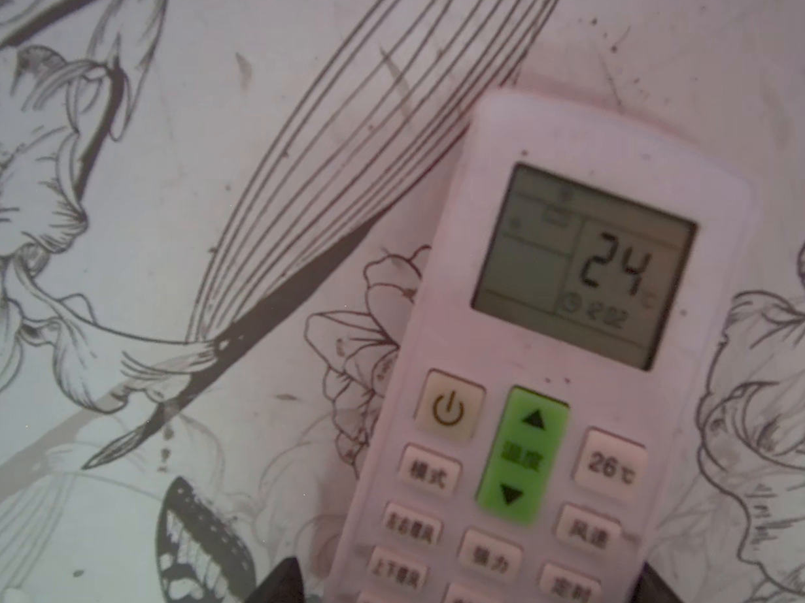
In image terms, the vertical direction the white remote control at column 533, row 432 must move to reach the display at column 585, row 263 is up.
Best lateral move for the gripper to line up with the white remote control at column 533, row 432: right.
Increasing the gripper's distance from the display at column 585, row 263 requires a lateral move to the left.
